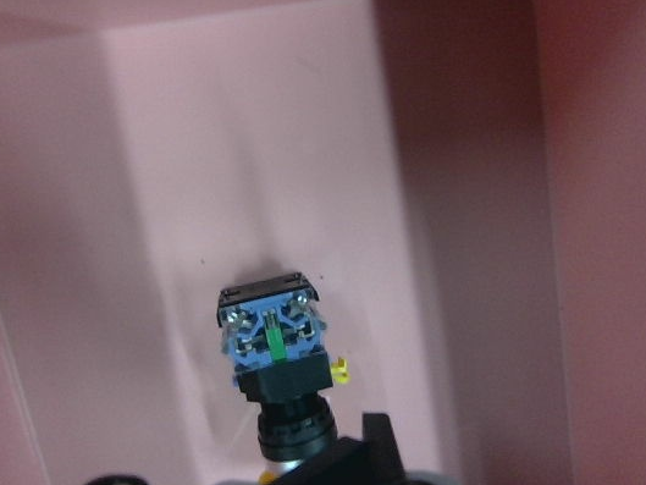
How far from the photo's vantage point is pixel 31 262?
20.2cm

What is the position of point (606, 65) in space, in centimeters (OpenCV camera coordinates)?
(9.5, -6.0, 19.2)

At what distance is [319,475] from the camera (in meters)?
0.12

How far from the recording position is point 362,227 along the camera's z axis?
22.2 centimetres

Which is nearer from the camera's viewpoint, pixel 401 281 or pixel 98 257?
pixel 98 257

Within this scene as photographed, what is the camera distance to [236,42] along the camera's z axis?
0.20m

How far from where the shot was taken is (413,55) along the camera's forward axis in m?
0.21

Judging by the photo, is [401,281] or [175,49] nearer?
[175,49]

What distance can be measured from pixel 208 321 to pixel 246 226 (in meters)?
0.04

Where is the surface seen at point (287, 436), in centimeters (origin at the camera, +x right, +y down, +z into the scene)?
(-1.2, 6.5, 19.1)

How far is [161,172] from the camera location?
205mm

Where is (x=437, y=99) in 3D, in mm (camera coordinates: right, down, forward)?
(44, -55, 218)

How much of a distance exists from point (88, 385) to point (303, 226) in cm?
10.1

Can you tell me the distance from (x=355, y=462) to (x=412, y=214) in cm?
11.6

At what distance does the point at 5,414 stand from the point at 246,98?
0.464ft

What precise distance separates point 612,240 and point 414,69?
95 millimetres

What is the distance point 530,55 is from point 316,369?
146 mm

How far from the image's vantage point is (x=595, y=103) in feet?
0.66

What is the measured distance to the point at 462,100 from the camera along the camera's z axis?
220 millimetres

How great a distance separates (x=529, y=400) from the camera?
24.7 cm

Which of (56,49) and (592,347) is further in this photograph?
(592,347)
